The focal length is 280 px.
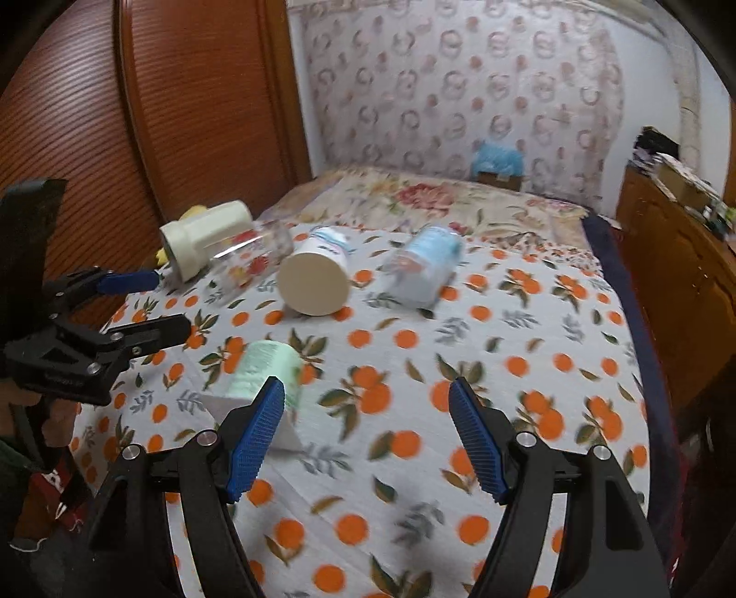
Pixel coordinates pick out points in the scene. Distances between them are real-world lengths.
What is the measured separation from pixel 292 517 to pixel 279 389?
0.11 m

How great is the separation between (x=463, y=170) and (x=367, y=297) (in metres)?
1.97

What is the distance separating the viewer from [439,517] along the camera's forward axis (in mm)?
139

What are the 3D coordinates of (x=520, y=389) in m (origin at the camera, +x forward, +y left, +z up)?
(0.198, -0.124, -0.063)

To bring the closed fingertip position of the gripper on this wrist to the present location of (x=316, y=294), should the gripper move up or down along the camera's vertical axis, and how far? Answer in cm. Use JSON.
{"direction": "up", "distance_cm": 5.2}

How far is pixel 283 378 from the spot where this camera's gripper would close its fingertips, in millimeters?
76

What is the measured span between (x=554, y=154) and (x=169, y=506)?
226.8 cm

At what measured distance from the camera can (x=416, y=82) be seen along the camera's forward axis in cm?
147.7

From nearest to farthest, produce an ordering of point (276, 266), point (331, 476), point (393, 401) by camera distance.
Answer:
point (331, 476) → point (393, 401) → point (276, 266)

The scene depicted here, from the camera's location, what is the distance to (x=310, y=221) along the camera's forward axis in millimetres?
982

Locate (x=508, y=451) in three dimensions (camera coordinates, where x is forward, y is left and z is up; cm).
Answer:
(6.6, -4.0, -4.0)

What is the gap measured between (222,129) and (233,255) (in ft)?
3.12

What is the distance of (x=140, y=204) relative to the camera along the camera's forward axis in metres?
0.67

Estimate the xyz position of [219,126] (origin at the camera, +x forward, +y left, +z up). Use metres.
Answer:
(0.825, 0.578, 0.722)

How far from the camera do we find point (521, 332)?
0.783ft

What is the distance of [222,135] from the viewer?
85.8cm

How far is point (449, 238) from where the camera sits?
27.2 centimetres

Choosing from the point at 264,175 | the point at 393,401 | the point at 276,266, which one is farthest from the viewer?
the point at 264,175

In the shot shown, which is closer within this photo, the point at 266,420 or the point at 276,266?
the point at 266,420

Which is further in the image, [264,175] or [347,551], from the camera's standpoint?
[264,175]

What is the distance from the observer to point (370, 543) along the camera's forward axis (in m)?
0.13

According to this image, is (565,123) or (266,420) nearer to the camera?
(266,420)

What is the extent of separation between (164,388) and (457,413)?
274 mm

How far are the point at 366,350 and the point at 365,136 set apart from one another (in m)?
2.17

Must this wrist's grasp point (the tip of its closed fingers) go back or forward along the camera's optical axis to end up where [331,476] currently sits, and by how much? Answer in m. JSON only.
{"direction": "forward", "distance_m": 0.038}

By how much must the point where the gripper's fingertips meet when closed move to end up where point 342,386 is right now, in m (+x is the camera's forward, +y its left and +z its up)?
(0.091, 0.020, -0.024)

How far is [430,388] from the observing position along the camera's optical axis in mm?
211
